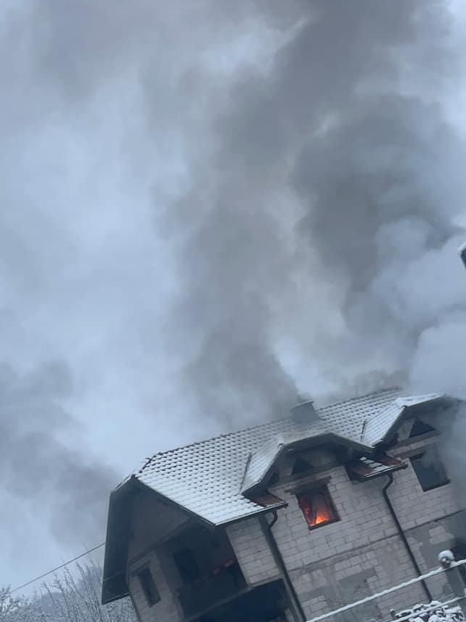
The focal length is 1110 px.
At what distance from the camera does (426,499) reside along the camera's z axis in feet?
103

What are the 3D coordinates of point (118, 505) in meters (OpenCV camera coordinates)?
(-3.51, 5.94, 33.37)

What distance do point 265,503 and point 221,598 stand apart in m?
3.08

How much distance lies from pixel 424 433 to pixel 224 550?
6.64 m

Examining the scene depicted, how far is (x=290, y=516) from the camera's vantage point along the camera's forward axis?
101 ft

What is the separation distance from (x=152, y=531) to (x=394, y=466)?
7.56 meters

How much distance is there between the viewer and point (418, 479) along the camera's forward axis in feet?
105

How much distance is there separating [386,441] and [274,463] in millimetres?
3267

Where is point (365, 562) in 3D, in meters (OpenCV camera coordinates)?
(3.74, 7.07, 30.74)

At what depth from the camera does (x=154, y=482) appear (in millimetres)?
31402

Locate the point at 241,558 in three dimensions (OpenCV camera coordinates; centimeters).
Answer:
(25, 670, 2954)

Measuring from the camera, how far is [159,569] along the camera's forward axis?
107 feet

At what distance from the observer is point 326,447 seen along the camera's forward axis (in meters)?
31.7

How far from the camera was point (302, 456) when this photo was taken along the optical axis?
31542 millimetres

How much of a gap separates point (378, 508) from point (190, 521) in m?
5.42

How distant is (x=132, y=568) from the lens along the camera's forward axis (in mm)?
34320

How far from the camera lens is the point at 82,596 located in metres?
54.2

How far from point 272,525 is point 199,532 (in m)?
2.82
